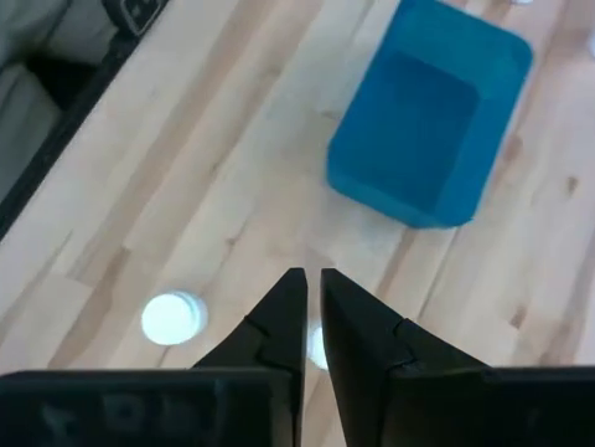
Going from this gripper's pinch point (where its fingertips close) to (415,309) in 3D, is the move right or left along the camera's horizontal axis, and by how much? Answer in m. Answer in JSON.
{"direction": "right", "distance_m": 0.099}

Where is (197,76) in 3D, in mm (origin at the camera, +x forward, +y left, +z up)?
(394, 99, 146)

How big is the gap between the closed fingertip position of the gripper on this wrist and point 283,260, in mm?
257

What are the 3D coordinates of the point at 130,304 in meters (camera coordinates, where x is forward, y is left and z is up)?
(0.348, 0.147, -0.071)

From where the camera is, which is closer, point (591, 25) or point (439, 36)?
point (439, 36)

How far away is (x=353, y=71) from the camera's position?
1.335 feet

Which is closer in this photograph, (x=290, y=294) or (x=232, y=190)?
(x=290, y=294)

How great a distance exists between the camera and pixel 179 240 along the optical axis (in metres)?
0.362

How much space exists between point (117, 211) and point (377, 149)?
0.252m

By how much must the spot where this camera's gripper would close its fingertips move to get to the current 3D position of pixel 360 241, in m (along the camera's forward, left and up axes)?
(0.264, -0.051, 0.001)

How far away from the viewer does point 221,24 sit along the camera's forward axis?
0.406 m

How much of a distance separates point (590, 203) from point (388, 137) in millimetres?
207

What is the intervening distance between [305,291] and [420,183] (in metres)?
0.322

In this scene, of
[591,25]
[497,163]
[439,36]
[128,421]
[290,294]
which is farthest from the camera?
[591,25]

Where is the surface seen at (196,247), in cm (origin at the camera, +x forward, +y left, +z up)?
(36.2, 9.2, -2.2)

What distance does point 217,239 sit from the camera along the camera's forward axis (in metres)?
0.365

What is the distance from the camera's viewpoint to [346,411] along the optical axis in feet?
0.267

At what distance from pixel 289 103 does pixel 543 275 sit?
0.950ft

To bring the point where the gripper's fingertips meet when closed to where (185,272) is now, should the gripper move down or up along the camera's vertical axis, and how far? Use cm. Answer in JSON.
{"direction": "down", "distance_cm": 2.6}

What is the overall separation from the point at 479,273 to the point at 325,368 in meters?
0.166

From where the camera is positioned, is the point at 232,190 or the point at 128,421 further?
the point at 232,190

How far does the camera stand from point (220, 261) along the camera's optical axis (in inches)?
14.21

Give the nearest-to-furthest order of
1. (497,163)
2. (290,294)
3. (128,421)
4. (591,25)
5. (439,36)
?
1. (128,421)
2. (290,294)
3. (439,36)
4. (497,163)
5. (591,25)

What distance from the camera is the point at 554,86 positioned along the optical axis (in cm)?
41.9

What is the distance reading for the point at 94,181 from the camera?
0.366m

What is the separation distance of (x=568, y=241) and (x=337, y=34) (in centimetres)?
30.4

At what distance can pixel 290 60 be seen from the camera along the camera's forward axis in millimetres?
404
